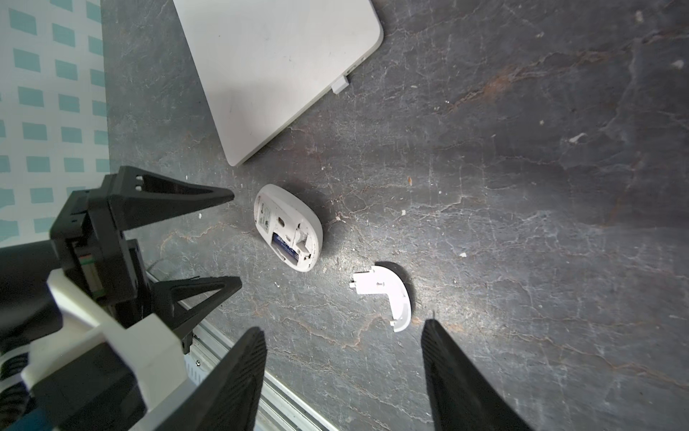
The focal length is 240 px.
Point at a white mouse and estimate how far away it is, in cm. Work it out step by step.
Pixel: (288, 225)
Opposite edges: (257, 195), (318, 257)
Apparent span = sqrt((318 - 257)^2 + (257 - 195)^2) = 87 px
True span ≈ 9.1 cm
Distance from the camera = focal length * true span / apparent span = 240 * 9.1 / 87 = 25.1 cm
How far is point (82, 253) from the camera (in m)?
0.15
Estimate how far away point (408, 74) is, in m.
0.19
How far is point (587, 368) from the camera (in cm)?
15.3
